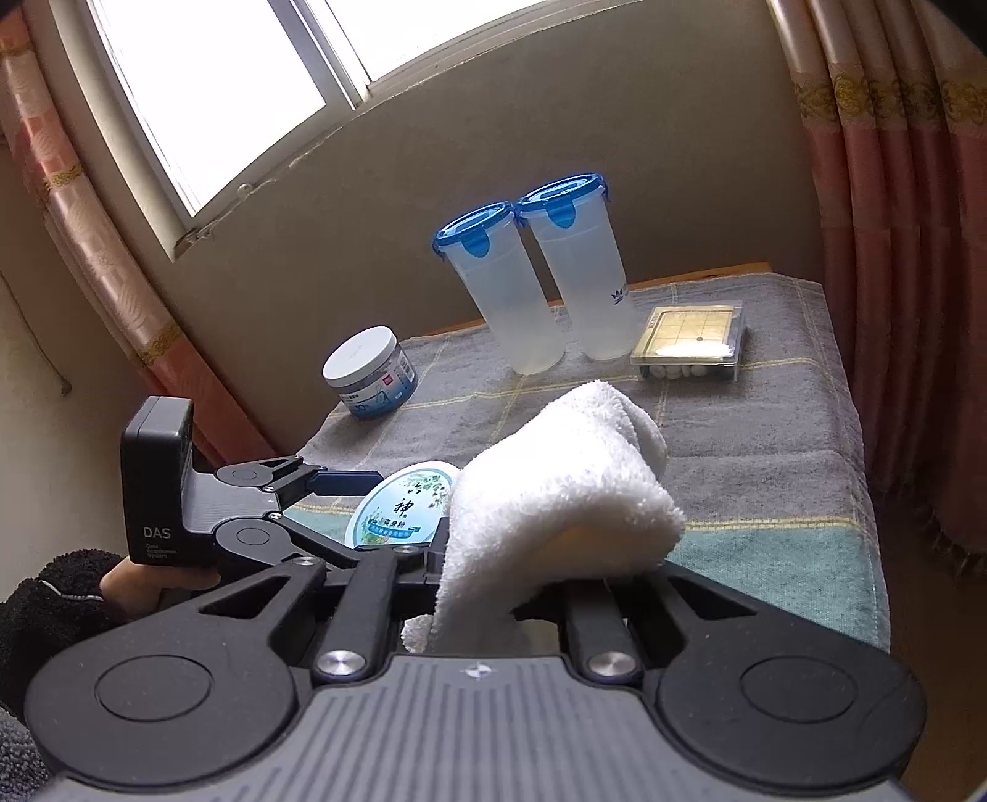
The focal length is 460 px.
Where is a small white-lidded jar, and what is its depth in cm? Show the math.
Location: (371, 374)
Edges: (338, 393), (404, 354)
Apparent size = sqrt((404 - 338)**2 + (393 - 354)**2) = 77 px
Real size ~ 9.2 cm
Distance = focal length * real size / apparent size = 460 * 9.2 / 77 = 55.0 cm
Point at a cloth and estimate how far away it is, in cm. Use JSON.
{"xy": [765, 469], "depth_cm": 25.4}
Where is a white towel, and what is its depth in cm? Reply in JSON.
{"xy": [567, 500], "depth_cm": 7.7}
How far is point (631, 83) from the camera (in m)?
0.507
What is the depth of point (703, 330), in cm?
35.4
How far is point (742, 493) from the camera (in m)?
0.253
